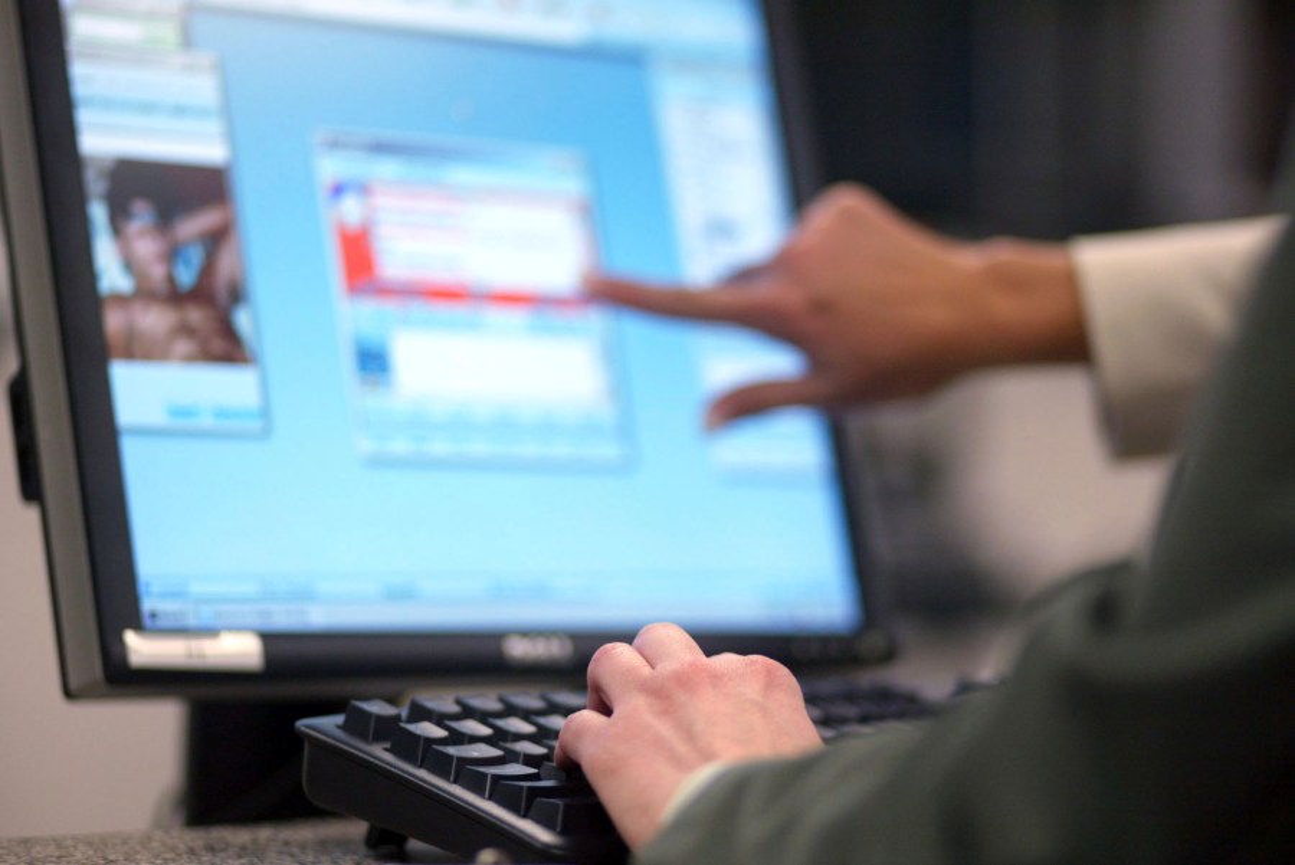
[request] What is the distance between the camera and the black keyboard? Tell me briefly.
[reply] 90.7 cm or so.
